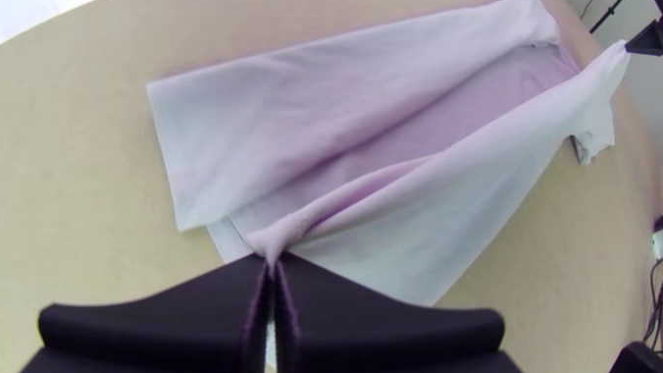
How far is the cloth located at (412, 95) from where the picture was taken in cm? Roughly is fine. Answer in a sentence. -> Seen from the camera, the cloth located at (412, 95) lies at a depth of 31 cm.
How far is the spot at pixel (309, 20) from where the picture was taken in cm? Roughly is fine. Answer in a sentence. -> Seen from the camera, the spot at pixel (309, 20) lies at a depth of 31 cm.
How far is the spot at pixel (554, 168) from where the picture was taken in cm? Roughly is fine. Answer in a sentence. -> Seen from the camera, the spot at pixel (554, 168) lies at a depth of 35 cm.
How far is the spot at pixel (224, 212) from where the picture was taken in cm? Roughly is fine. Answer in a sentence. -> Seen from the camera, the spot at pixel (224, 212) lies at a depth of 23 cm.
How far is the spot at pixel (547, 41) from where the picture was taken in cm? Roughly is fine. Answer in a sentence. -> Seen from the camera, the spot at pixel (547, 41) lies at a depth of 44 cm.
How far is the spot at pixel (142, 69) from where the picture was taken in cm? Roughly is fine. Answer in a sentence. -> Seen from the camera, the spot at pixel (142, 69) lies at a depth of 24 cm.
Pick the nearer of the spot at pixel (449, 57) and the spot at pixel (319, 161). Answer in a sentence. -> Comparing the spot at pixel (449, 57) and the spot at pixel (319, 161), the smaller distance from the camera belongs to the spot at pixel (319, 161).
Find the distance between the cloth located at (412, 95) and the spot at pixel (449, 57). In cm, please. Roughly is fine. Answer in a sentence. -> The spot at pixel (449, 57) lies at a distance from the cloth located at (412, 95) of about 9 cm.
